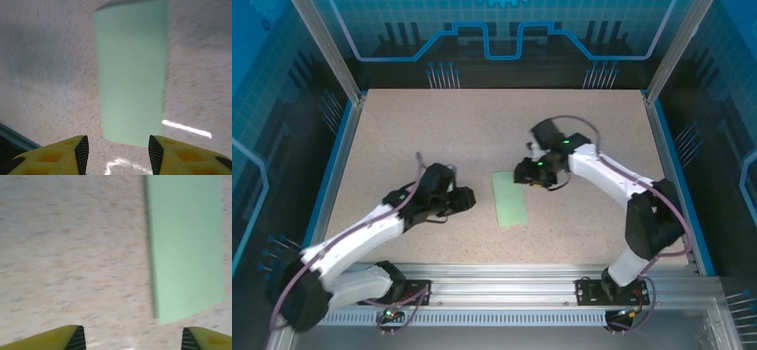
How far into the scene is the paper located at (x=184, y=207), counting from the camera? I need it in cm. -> The camera is separated from the paper located at (x=184, y=207) by 25.2 cm.
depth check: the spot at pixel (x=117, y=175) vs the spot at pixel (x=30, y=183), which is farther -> From the camera's viewpoint, the farther of the spot at pixel (x=117, y=175) and the spot at pixel (x=30, y=183) is the spot at pixel (x=117, y=175).
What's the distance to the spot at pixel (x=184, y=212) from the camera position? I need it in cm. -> The spot at pixel (x=184, y=212) appears at a camera distance of 25.3 cm.
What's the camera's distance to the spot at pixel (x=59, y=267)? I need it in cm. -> The range from the camera to the spot at pixel (x=59, y=267) is 20.1 cm.
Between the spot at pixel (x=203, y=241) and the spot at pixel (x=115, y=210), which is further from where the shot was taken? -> For the spot at pixel (x=115, y=210) versus the spot at pixel (x=203, y=241), the deeper object is the spot at pixel (x=203, y=241).
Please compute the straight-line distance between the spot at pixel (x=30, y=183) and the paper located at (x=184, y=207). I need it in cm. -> The segment joining the spot at pixel (x=30, y=183) and the paper located at (x=184, y=207) has a length of 14.3 cm.
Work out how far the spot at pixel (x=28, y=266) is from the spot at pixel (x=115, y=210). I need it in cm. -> The vector from the spot at pixel (x=28, y=266) to the spot at pixel (x=115, y=210) has a length of 8.2 cm.
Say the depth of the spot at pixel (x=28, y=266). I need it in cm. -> The spot at pixel (x=28, y=266) lies at roughly 19.2 cm from the camera.
